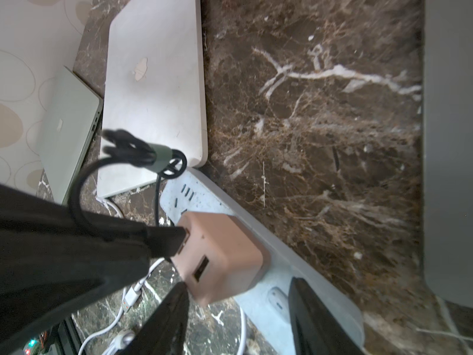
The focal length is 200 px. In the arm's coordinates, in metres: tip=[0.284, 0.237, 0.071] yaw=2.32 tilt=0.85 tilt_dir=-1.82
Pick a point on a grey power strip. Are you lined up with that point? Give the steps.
Grey power strip: at (191, 193)
Going straight down, the gripper lands at: (244, 287)
Offset right in the image: about -0.069 m
Offset up in the image: about 0.052 m
Image right, in the arm's axes = (cos(yaw), sin(yaw)) = (cos(2.32), sin(2.32)) = (-0.681, 0.732)
Image up, in the arm's axes = (-sin(yaw), cos(yaw)) = (-0.732, -0.681)
Move = offset right * image right + offset up * image up = -0.069 * (-0.681, 0.732) + 0.052 * (-0.732, -0.681) = (0.009, -0.086) m
Goal = tip + move = (0.284, 0.237) + (0.009, -0.086) = (0.293, 0.151) m
Length of the move = sqrt(0.009^2 + (-0.086)^2) = 0.086 m
Lined up (within 0.02 m)? 0.086 >= 0.02, so no
